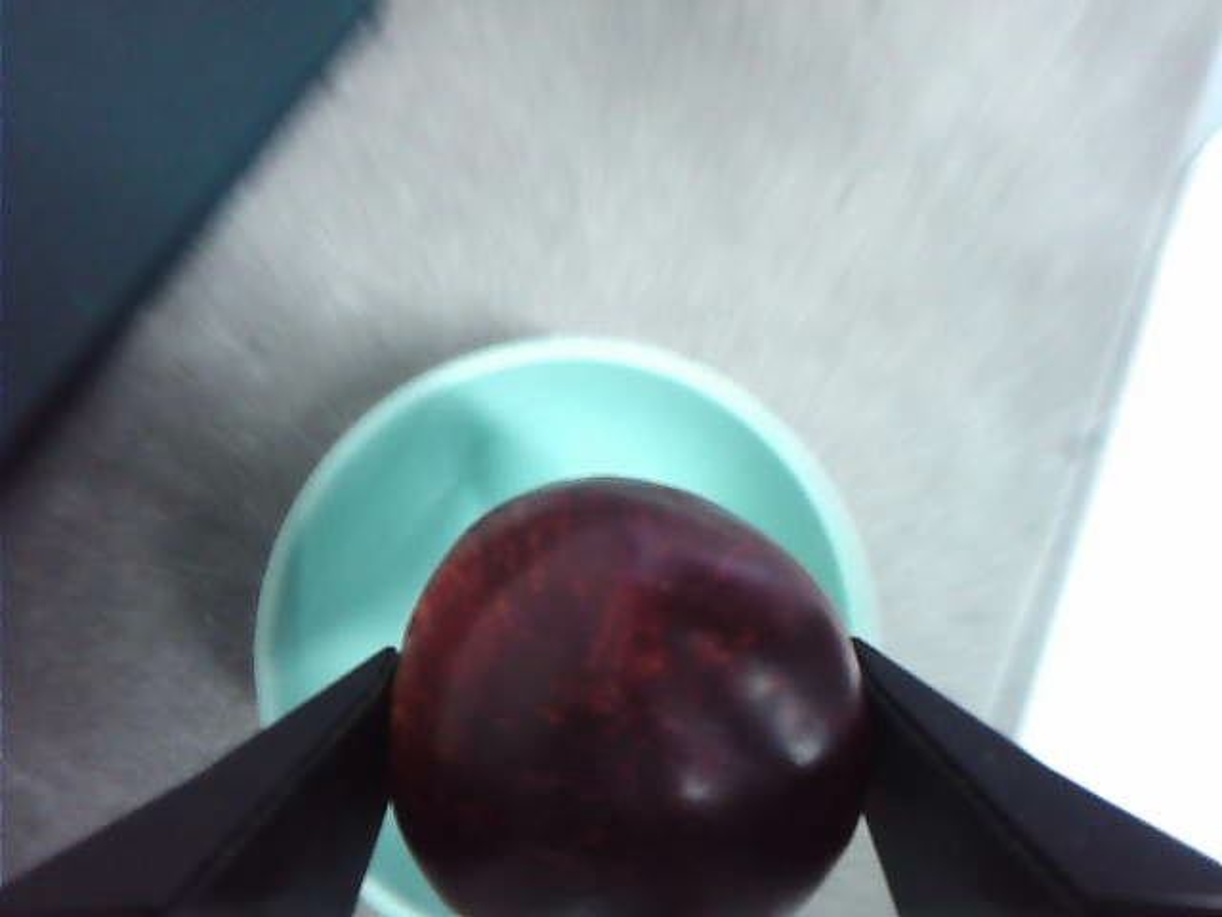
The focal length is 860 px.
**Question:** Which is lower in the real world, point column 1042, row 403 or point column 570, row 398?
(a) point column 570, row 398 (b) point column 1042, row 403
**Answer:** (b)

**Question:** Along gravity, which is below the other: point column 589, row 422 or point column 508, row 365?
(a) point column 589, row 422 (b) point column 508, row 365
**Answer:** (a)

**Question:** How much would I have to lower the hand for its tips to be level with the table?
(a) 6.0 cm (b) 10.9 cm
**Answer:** (b)

